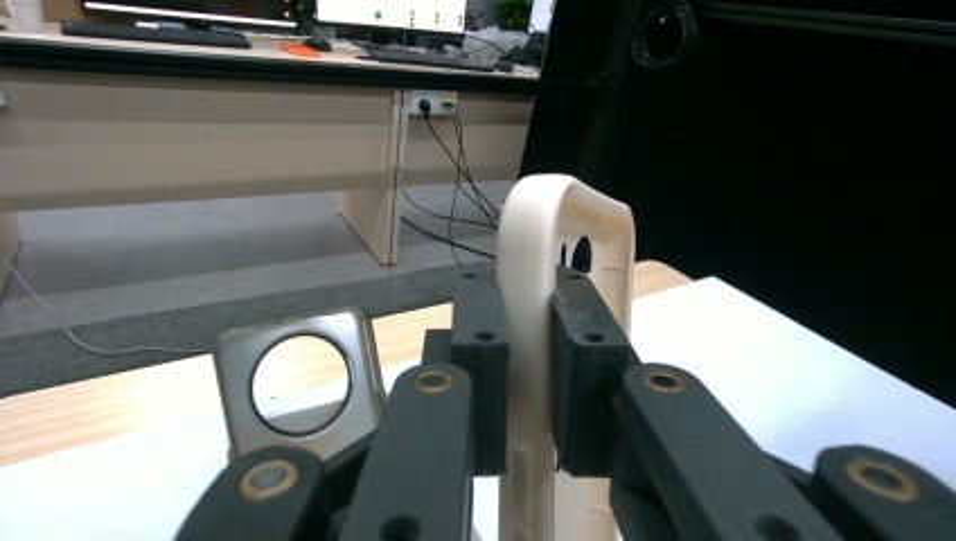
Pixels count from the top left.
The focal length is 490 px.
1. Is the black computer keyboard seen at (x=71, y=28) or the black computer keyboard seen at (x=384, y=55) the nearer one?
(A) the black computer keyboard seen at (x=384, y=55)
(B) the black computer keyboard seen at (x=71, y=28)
B
